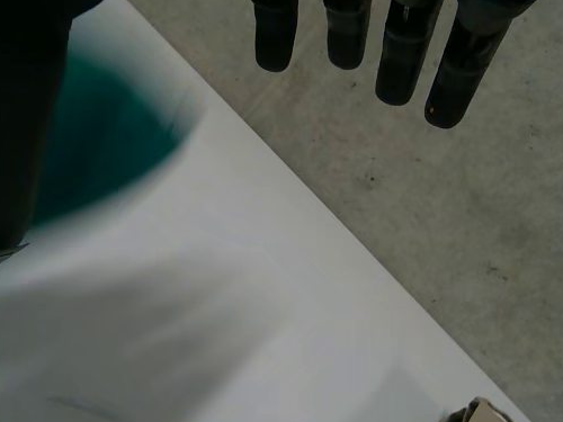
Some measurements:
- estimated depth of the surface at (496, 295) (centimetres): 60.9
- depth gap the surface at (499, 187) vs the surface at (133, 206) (centimetres): 24.3
- nearer of the surface at (550, 320) and the surface at (130, 306): surface at (130, 306)
- sensor-to-surface at (354, 180) distance (centimetres): 65.9
- range to the surface at (443, 352) (centimetres): 57.1
- true distance the surface at (130, 306) to the surface at (133, 206) (centimetres): 10.0
